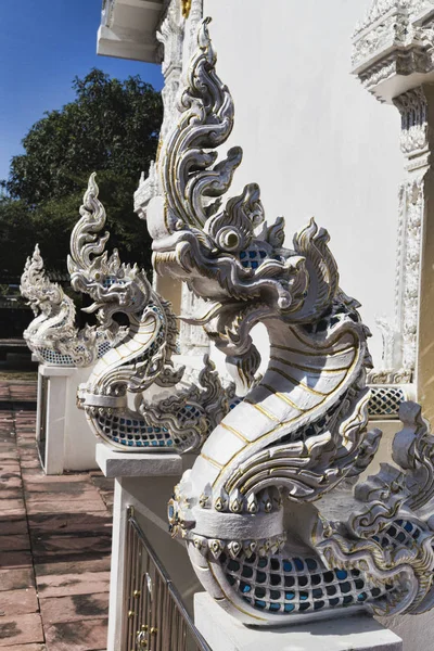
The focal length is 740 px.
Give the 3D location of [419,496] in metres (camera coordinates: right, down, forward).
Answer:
(0.50, 0.42, 1.81)

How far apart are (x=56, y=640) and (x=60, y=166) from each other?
57.1 feet

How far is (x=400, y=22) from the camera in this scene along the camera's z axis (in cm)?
339

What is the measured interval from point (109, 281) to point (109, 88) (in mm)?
17163

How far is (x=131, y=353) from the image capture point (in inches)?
144

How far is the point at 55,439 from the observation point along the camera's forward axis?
724 cm

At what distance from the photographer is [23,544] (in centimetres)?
502

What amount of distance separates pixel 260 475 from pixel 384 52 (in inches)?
98.9

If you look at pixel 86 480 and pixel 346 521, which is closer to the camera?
pixel 346 521

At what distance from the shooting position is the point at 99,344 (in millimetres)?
7840

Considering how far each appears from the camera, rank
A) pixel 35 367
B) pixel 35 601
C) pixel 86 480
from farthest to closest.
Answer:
pixel 35 367 → pixel 86 480 → pixel 35 601

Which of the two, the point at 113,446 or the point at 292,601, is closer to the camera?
the point at 292,601

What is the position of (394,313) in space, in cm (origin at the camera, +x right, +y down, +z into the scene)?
(94, -7, 391)

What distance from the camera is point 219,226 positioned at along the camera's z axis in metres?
1.62

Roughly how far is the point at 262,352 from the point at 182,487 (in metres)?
4.12

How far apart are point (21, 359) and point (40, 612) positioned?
15753 mm

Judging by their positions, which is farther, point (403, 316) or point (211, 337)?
point (403, 316)

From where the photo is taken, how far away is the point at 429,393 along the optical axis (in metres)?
3.77

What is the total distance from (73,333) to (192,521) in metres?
6.21

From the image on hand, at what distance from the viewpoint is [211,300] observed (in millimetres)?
1731

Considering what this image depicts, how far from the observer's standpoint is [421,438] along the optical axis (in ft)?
5.90

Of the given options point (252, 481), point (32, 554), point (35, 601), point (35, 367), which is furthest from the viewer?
point (35, 367)

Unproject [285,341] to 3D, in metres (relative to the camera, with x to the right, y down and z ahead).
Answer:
(0.16, 0.04, 1.74)
